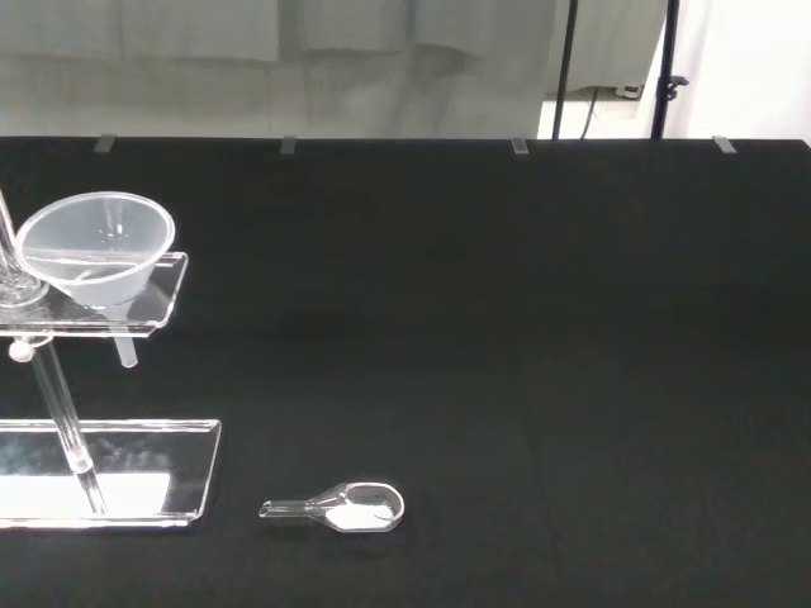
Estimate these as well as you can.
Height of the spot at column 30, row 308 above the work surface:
7 in.
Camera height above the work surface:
20 in.
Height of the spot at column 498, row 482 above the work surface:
0 in.
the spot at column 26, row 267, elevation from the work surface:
8 in.
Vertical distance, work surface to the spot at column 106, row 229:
8 in.
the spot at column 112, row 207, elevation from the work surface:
9 in.
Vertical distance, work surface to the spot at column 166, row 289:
7 in.
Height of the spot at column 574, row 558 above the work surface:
0 in.
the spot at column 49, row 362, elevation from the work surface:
5 in.
